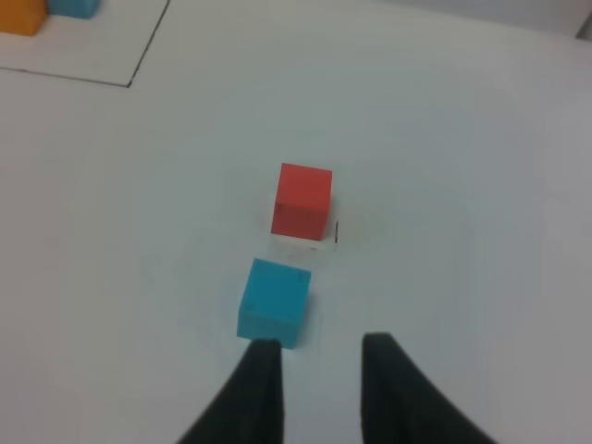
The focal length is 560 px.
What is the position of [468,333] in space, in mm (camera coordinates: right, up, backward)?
(121, -78, -402)

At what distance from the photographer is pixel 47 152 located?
0.451 m

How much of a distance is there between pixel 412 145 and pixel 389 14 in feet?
0.711

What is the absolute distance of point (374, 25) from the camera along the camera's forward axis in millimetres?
635

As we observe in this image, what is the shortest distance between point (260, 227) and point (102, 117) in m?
0.173

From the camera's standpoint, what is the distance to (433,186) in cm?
48.9

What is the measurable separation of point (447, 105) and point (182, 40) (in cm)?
27.2

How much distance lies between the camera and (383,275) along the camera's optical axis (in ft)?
1.386

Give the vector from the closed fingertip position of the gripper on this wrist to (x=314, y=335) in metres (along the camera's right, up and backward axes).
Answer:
(0.009, -0.047, -0.263)

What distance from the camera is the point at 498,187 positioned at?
500 mm

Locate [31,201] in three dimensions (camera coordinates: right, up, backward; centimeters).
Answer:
(-19.6, 1.6, -41.9)

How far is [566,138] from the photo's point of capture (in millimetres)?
556

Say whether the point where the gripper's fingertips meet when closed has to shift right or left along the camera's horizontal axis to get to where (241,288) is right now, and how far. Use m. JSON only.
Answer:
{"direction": "left", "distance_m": 0.042}

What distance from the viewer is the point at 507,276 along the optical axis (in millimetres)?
439

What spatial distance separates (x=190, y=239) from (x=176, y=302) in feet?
0.177

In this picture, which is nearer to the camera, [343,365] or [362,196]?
[343,365]

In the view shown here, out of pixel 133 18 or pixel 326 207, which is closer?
pixel 326 207

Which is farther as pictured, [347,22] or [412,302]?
[347,22]

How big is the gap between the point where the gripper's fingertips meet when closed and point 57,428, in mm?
261

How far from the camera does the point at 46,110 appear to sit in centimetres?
47.9

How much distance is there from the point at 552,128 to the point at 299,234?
303 mm

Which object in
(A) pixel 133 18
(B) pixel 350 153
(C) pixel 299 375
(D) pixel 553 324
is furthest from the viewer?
(A) pixel 133 18

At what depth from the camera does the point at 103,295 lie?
14.94 inches

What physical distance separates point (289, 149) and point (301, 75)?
4.20 inches

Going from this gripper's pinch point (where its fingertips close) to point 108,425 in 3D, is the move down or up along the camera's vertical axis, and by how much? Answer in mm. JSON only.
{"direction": "down", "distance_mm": 87}

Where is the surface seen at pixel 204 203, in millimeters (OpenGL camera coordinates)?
(-73, 16, -441)

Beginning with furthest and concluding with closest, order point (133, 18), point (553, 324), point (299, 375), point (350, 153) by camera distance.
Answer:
1. point (133, 18)
2. point (350, 153)
3. point (553, 324)
4. point (299, 375)
